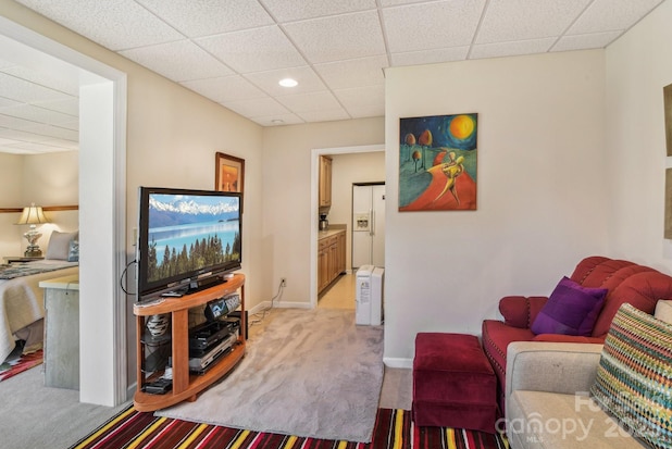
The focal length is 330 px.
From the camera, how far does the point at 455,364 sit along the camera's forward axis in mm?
1975

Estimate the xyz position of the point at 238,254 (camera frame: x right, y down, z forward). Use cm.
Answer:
(-90, 28, 308)

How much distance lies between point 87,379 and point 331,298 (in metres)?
3.14

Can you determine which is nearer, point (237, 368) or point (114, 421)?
point (114, 421)

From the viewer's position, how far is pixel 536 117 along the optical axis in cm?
251

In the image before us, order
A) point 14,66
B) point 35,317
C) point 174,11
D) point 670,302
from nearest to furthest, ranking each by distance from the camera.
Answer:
point 670,302
point 174,11
point 14,66
point 35,317

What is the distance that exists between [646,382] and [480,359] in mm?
901

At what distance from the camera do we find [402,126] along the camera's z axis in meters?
2.69

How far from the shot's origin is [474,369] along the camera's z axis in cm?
194

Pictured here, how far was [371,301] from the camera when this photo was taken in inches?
150

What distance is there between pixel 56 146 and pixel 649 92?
709 centimetres

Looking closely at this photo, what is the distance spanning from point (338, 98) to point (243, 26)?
58.1 inches

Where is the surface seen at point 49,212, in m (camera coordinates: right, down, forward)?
(-4.91, -0.21, 5.72)

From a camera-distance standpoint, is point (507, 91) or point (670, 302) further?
point (507, 91)

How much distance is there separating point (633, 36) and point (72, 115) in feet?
16.8

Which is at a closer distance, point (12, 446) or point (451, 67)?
point (12, 446)

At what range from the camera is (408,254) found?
275cm

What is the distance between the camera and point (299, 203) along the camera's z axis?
4.41m

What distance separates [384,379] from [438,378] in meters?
0.74

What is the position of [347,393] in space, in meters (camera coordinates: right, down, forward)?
(0.08, 1.21, 2.37)

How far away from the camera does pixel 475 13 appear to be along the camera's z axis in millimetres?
1896

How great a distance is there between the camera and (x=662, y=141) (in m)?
1.89

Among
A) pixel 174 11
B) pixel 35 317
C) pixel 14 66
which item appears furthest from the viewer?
pixel 35 317
